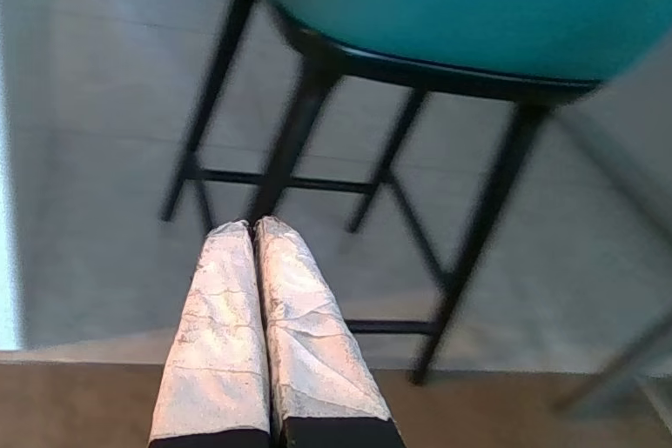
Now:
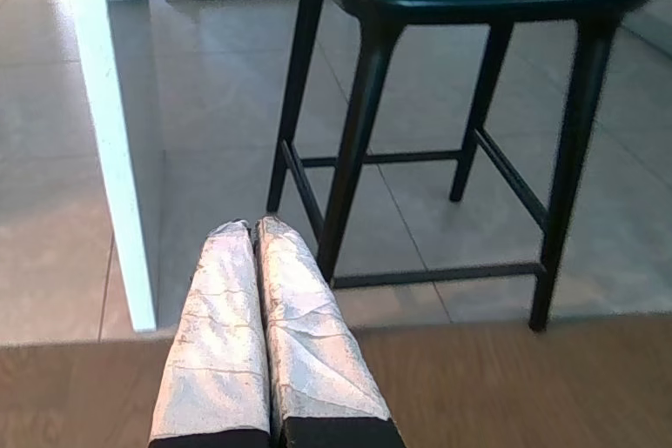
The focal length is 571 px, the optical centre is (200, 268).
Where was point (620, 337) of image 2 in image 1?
[487, 395]
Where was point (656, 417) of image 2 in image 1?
out of view
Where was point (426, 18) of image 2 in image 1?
[366, 72]
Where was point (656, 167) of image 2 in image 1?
[532, 220]
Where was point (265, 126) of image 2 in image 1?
[169, 117]
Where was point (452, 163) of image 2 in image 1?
[357, 196]
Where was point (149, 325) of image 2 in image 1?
[12, 344]
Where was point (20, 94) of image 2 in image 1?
out of view
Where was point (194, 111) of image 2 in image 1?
[93, 86]
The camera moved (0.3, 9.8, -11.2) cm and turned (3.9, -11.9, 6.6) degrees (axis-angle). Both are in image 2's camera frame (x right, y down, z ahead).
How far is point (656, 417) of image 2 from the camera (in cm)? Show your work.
In image 1: out of view, so can't triangulate
Depth ≈ 84.5 cm
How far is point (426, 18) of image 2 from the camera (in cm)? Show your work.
In image 1: (366, 72)
Lens distortion: small
Corrected for the turn = (366, 72) rotated by (-3.9, 11.9, -6.6) degrees = (475, 75)
Shift in y = 75 − 18 = 57 px
Pixels from centre = 75 − 268 = -193 px
Depth = (focal length × move down − pixels from centre × move ahead) ÷ shift = (571 × 9.8 − (-193) × (-11.2)) ÷ 57 = (5595.8 − 2161.6) ÷ 57 = 3434.2 ÷ 57 = 60.2 cm
